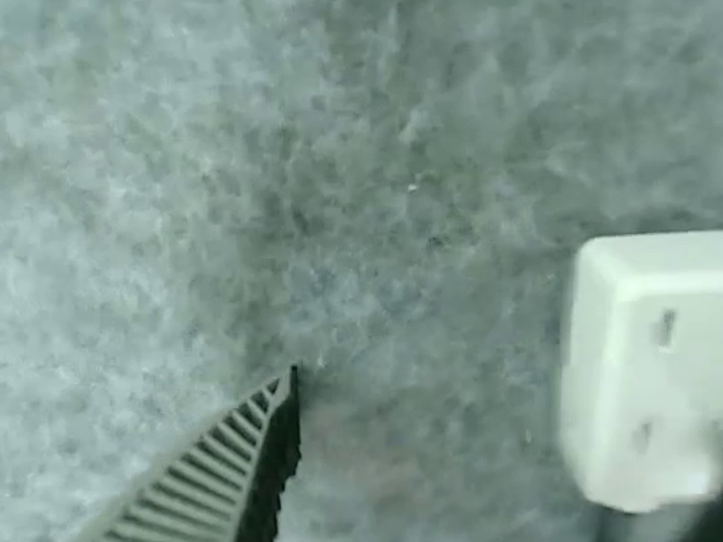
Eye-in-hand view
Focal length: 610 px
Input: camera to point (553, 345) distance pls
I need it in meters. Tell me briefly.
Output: Looks like 0.11 metres.
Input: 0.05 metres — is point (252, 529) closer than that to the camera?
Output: nope
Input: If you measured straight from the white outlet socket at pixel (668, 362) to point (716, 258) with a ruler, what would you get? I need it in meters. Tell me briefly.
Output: Close to 0.02 metres.
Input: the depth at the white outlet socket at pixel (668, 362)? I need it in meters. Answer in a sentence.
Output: I'd say 0.10 metres.
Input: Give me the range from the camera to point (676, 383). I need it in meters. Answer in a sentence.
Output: It's roughly 0.10 metres from the lens.
